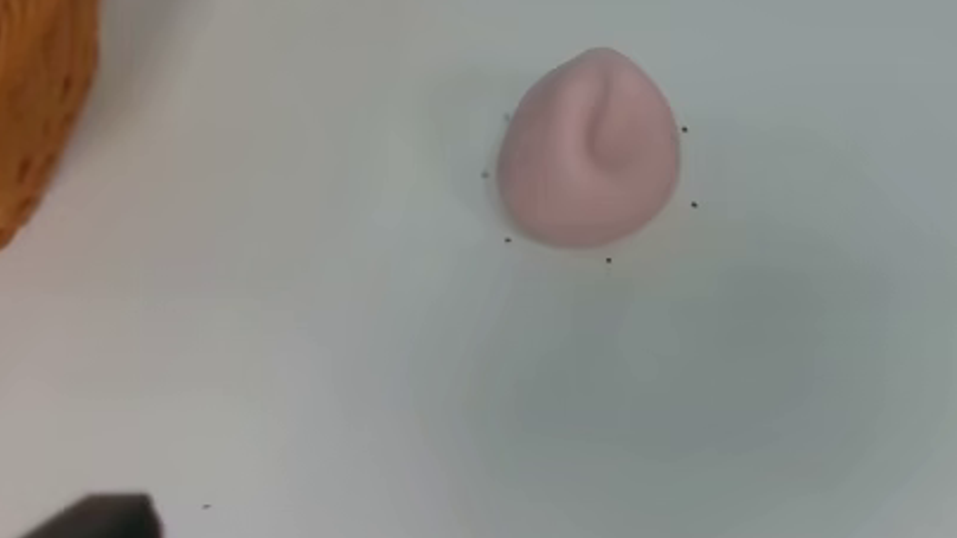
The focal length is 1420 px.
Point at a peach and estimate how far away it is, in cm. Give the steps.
Position in the image: (591, 150)
Opposite edges: (505, 210), (667, 102)
Apparent size = √((667 - 505)² + (210 - 102)²) = 195 px
Actual size ≈ 6.6 cm
Depth = focal length × actual size / apparent size = 1420 × 6.6 / 195 = 48.1 cm
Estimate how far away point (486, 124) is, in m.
0.525
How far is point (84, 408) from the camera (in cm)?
44.9
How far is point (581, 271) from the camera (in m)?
0.476
